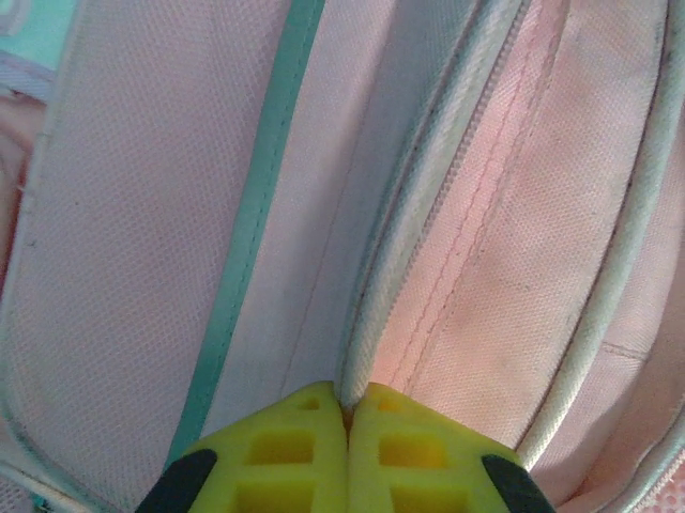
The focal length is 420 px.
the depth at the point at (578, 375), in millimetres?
101 mm
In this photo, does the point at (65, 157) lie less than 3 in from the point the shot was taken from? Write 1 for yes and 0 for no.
0
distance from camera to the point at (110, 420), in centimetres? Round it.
11 cm
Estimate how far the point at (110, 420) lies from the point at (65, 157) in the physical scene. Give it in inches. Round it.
3 in
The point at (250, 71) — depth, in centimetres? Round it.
10 cm
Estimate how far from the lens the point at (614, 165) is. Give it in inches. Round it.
4 in
